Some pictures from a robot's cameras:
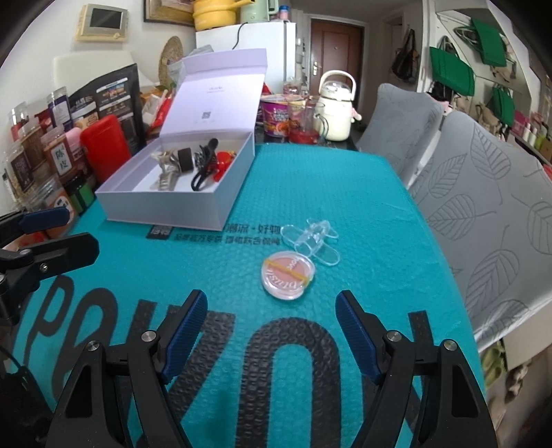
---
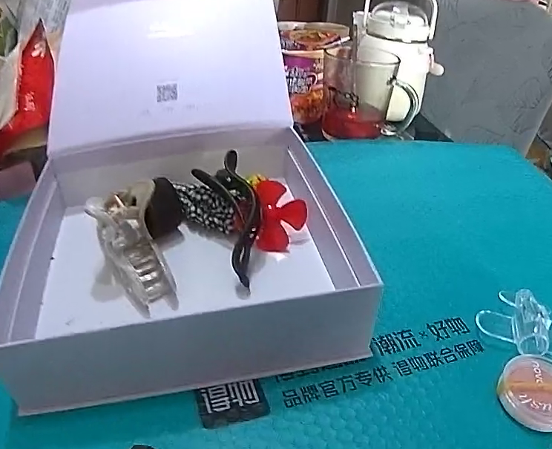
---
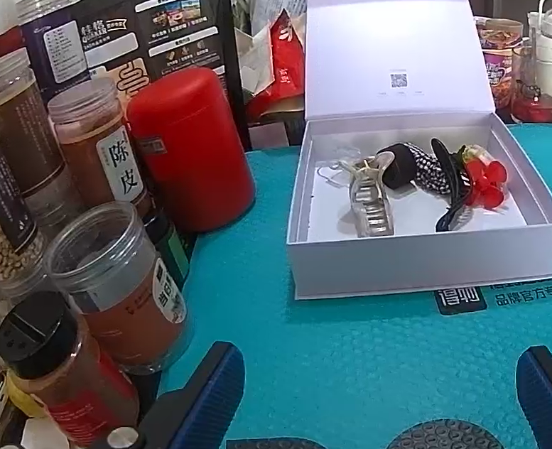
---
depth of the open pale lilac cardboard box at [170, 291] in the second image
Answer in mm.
Roughly 305 mm.
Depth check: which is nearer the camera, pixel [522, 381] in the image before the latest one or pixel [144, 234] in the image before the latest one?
Pixel [522, 381] in the image before the latest one sits closer.
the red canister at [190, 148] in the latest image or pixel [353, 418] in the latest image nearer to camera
I'd say pixel [353, 418] in the latest image.
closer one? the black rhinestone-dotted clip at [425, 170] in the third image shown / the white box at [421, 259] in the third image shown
Going with the white box.
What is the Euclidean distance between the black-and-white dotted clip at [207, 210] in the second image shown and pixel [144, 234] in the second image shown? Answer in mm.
It's about 60 mm.
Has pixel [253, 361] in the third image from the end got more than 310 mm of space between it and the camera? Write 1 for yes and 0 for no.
0
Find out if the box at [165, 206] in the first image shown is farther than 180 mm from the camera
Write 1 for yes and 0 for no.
1
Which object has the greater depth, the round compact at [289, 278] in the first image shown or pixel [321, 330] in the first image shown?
The round compact at [289, 278] in the first image shown is further.
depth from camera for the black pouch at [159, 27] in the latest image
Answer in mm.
It's 444 mm away.
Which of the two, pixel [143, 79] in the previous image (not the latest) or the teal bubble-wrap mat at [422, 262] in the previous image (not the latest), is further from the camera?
Pixel [143, 79] in the previous image (not the latest) is more distant.
